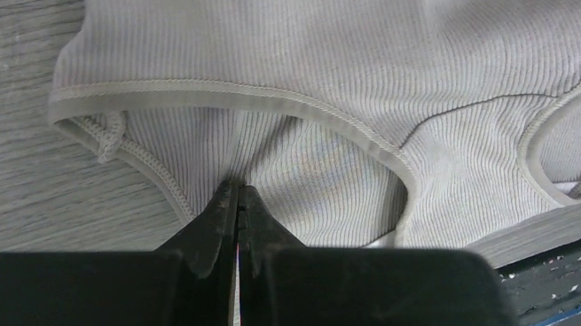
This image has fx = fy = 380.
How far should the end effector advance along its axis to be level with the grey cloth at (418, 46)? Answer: ~0.04 m
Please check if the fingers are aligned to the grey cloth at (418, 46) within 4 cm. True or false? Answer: False
